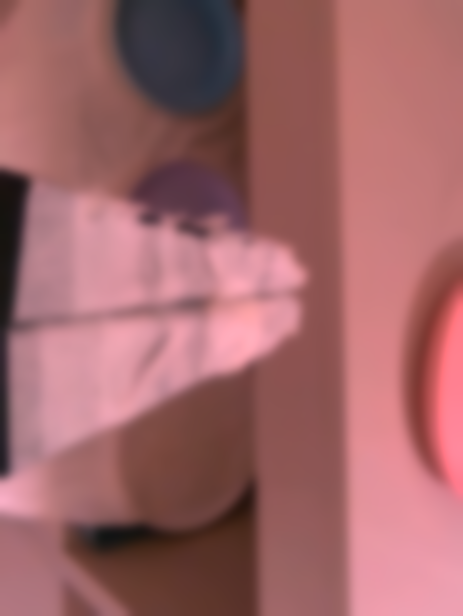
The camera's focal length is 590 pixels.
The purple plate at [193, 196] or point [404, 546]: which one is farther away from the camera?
purple plate at [193, 196]
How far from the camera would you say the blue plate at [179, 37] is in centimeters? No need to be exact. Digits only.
74
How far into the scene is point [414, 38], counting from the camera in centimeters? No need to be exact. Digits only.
40
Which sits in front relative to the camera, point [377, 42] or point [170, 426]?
point [377, 42]
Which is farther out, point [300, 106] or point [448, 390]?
point [448, 390]
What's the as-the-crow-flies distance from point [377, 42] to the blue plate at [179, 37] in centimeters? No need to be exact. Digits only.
43
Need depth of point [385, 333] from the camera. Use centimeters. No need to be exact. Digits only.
40
